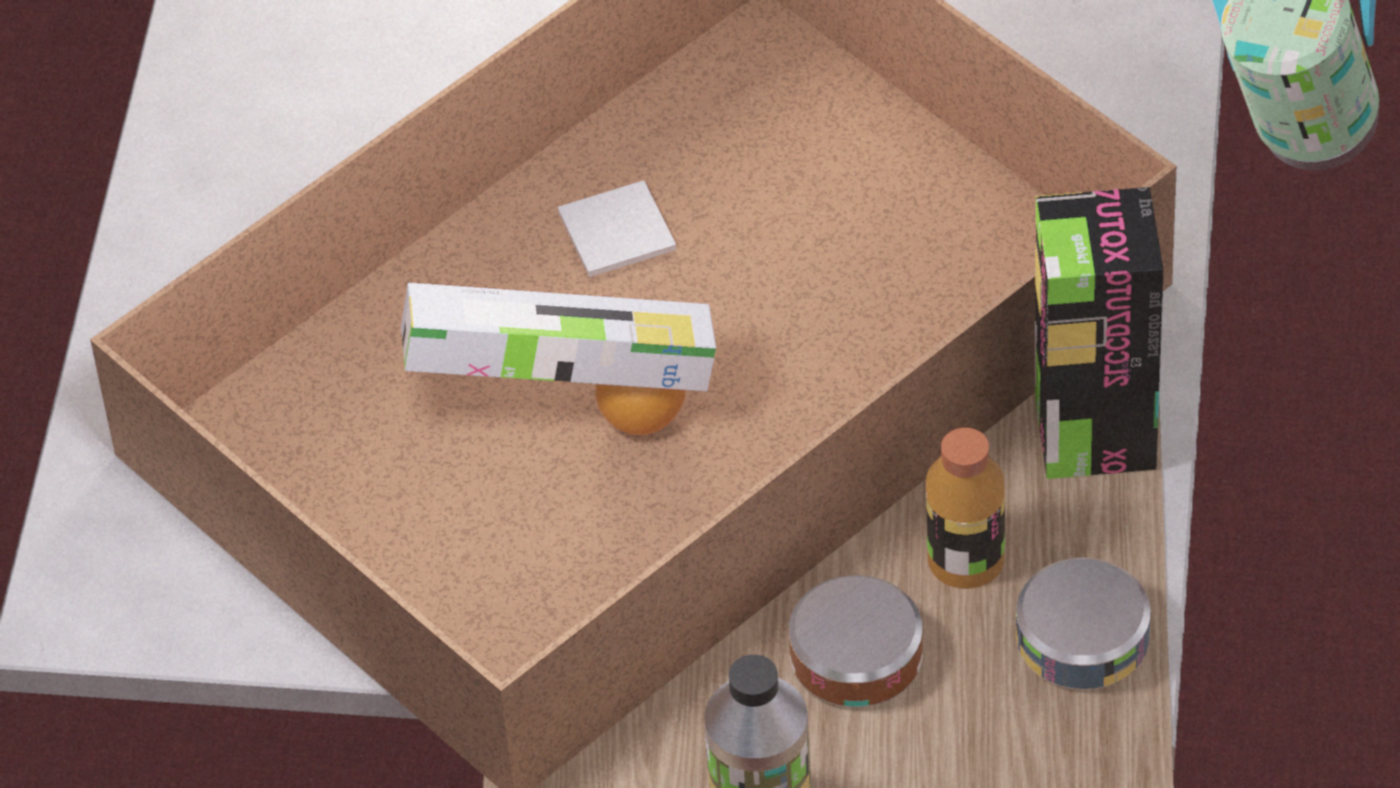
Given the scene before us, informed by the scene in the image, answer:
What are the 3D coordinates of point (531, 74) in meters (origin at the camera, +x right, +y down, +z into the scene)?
(-0.115, -0.219, 3.507)

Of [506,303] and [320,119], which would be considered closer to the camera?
[506,303]

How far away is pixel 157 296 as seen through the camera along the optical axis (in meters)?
3.35

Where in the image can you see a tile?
[616, 228]

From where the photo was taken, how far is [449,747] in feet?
13.18

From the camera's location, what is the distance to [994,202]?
3.52 metres

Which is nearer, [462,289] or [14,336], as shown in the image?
[462,289]

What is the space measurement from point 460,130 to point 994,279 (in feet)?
1.24

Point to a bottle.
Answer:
(965,512)

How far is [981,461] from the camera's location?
3.23 meters

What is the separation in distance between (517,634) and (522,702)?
0.15 metres

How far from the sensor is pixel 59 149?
444.0 cm

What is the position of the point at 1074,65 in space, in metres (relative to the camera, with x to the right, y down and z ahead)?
(0.263, -0.231, 3.602)

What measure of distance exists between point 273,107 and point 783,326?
0.42 m

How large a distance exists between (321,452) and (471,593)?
159 mm

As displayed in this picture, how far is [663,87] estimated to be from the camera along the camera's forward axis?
360.1cm

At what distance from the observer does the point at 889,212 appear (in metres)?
3.52

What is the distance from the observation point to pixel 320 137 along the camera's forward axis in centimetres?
359.2
